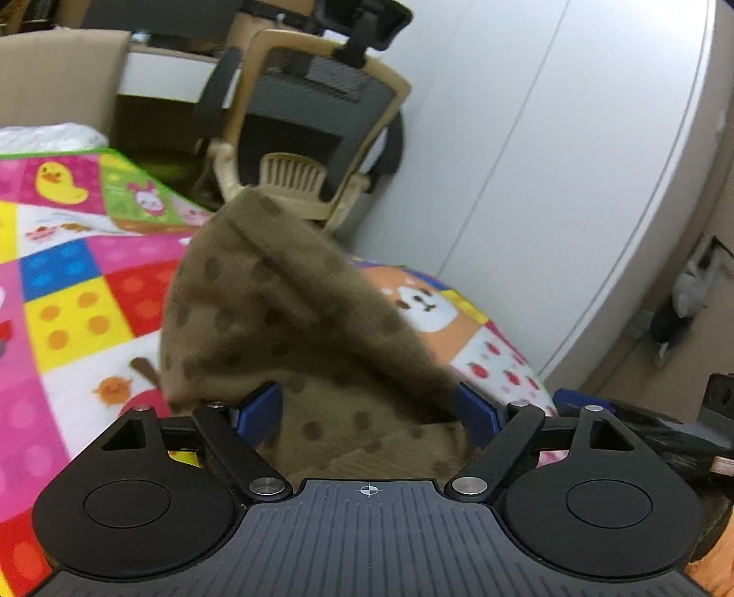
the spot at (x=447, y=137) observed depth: 82.1 centimetres.
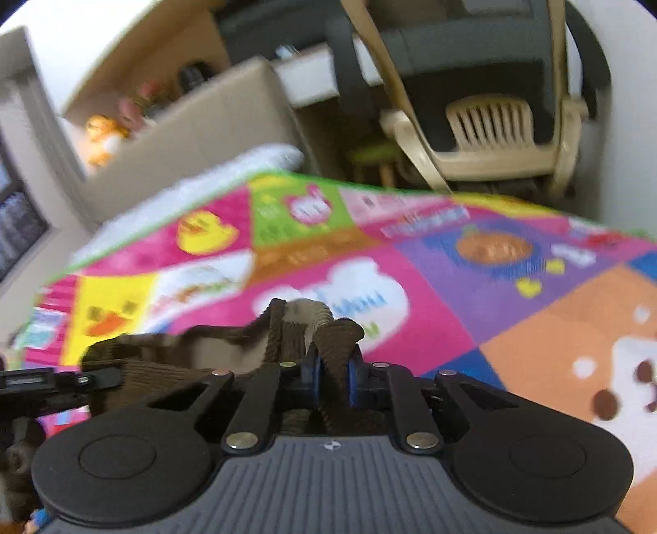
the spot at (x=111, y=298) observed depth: 45.5 centimetres.
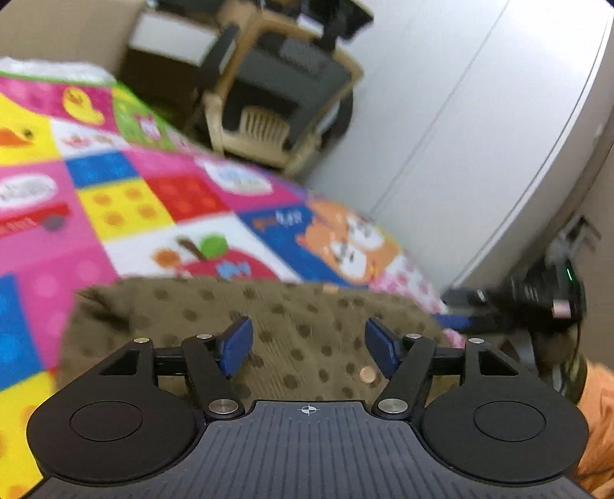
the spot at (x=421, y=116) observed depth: 78.9 centimetres.
